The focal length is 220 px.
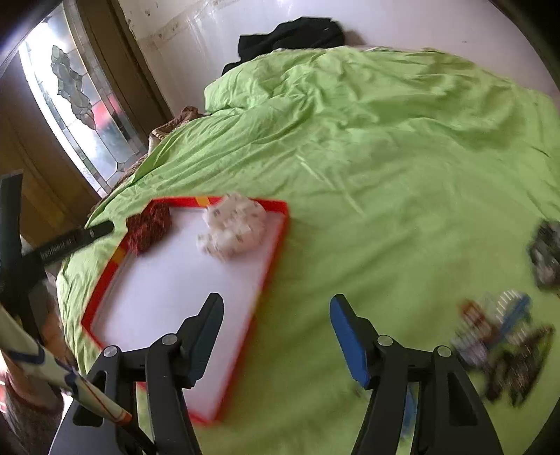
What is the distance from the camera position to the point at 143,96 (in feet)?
2.518

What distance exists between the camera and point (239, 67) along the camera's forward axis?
1.444ft

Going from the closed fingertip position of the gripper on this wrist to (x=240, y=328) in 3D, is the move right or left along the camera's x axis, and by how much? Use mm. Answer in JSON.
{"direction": "left", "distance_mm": 37}

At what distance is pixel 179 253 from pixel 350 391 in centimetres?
26.9

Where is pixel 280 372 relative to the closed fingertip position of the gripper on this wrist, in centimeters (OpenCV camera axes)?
(0.3, 8.3, 4.2)

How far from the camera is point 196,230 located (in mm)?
302

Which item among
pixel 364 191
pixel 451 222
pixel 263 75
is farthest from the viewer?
pixel 263 75

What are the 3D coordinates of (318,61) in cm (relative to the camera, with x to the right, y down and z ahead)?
(9.8, -41.8, 36.1)

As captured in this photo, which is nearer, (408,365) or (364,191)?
(408,365)

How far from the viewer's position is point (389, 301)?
182mm

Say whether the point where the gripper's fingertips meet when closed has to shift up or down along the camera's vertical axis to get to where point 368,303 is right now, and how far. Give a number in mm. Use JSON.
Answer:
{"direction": "down", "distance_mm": 24}

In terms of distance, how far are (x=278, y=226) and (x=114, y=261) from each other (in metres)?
0.274

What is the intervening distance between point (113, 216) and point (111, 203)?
8.7 cm

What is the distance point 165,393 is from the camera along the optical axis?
48 millimetres

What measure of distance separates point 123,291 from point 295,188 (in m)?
0.310

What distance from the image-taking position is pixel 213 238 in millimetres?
238

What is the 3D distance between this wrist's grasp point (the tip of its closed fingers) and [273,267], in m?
0.105

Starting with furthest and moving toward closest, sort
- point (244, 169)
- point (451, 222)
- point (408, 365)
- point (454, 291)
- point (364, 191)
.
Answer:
point (244, 169) > point (364, 191) > point (451, 222) > point (454, 291) > point (408, 365)

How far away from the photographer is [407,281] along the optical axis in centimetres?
18.7

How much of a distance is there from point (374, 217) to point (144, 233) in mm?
329

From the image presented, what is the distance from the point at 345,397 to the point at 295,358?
0.060 meters

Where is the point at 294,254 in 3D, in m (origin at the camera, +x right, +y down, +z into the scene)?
(0.021, 0.015, 0.246)

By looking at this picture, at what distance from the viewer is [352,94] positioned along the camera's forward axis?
13.57 inches

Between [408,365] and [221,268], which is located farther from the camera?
[221,268]

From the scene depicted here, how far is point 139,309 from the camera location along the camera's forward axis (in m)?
0.240

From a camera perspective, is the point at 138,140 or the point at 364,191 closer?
the point at 364,191

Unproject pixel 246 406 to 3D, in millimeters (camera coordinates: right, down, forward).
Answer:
(-27, 153, 154)
